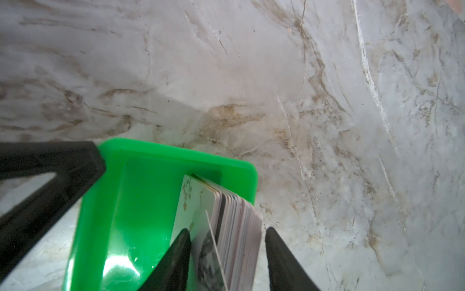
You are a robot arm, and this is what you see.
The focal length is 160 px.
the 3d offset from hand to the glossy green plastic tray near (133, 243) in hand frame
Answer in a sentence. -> The move is 7.1 centimeters to the left, 2.5 centimeters down and 1.3 centimeters forward.
